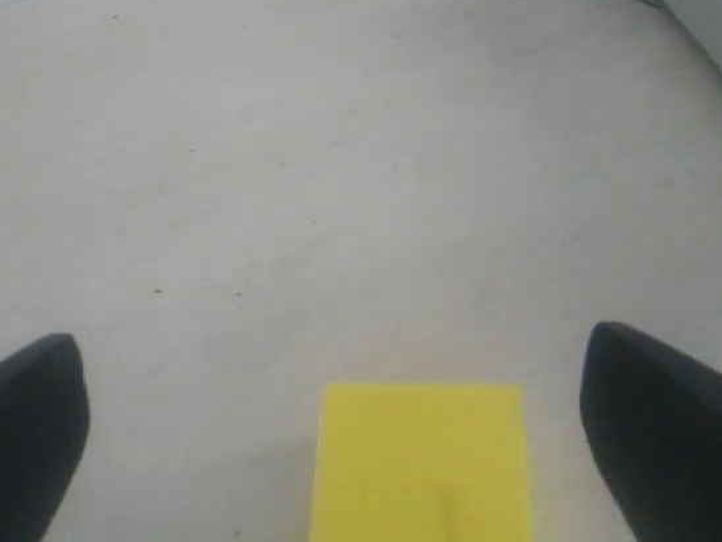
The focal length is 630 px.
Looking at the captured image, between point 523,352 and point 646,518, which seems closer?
point 646,518

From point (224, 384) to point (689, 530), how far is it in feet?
0.696

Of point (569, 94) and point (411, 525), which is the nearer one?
point (411, 525)

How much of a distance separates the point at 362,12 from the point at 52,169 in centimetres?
19.6

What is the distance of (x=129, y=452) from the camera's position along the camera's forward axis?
26.6 centimetres

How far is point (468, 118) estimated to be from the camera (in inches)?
12.42

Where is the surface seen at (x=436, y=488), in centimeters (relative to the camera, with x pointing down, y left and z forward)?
(6.1, -2.1, 18.5)

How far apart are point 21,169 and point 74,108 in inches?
1.83

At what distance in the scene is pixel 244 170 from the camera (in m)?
0.323

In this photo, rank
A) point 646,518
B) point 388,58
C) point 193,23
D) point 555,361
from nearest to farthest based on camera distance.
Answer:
point 646,518 < point 555,361 < point 388,58 < point 193,23

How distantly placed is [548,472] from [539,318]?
5.9 cm

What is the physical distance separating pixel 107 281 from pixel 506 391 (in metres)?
0.201

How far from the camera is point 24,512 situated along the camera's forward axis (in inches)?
3.80

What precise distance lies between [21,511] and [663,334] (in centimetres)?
23.4

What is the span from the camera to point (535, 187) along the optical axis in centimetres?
29.3

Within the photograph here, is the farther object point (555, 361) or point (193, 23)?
point (193, 23)

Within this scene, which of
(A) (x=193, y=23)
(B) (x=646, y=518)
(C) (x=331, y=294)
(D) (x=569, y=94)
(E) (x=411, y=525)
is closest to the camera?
(B) (x=646, y=518)

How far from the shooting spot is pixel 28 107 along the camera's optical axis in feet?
1.199

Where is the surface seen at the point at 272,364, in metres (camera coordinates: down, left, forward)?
(0.040, 0.038, 0.274)

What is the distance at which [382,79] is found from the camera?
0.335 metres

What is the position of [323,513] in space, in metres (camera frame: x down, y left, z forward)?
(0.069, 0.011, 0.187)

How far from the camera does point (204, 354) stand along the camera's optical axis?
281 mm

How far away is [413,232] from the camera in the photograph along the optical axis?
0.293 m
